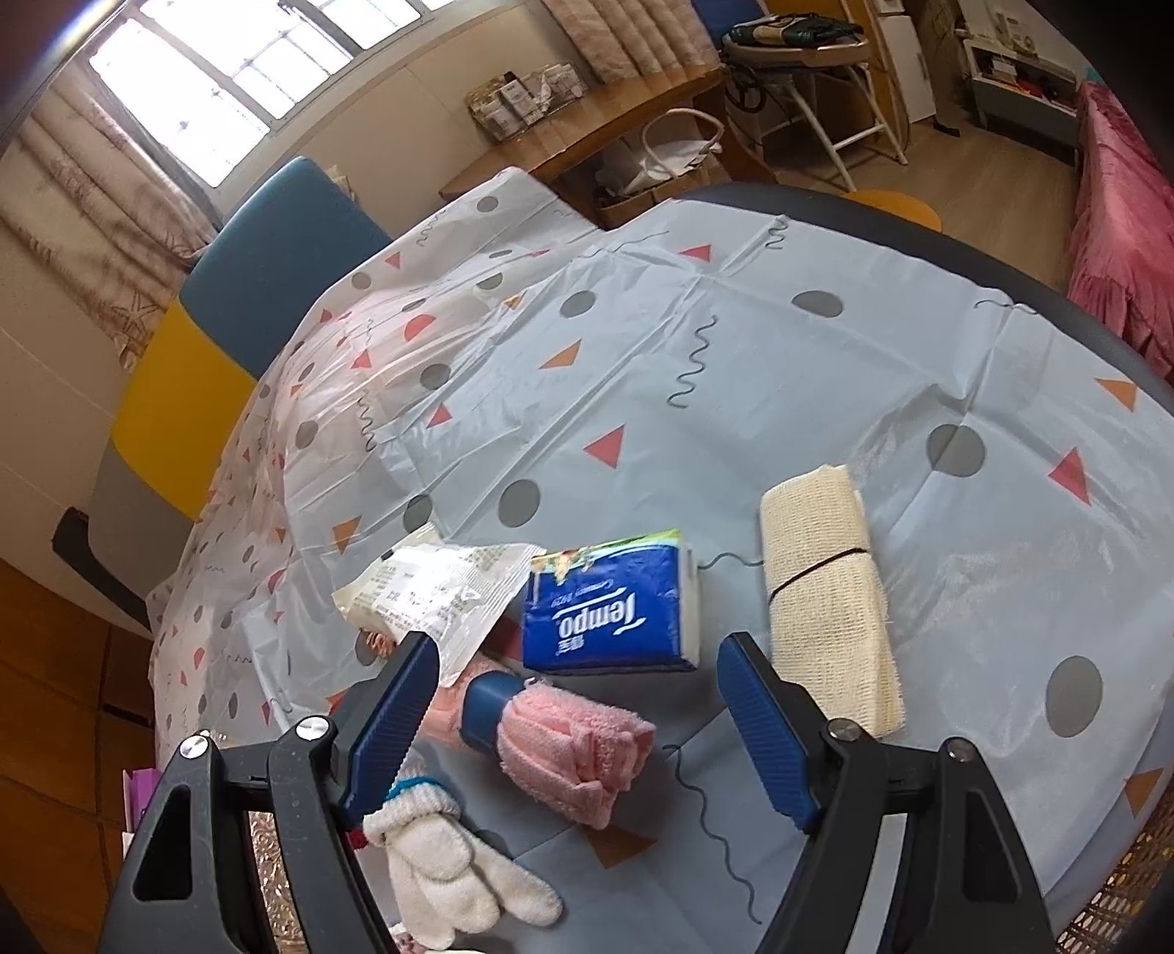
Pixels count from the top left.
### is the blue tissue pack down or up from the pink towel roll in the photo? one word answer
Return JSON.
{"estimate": "up"}

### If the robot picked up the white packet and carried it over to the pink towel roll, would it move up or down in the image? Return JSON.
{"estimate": "down"}

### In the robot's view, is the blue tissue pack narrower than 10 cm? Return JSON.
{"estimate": true}

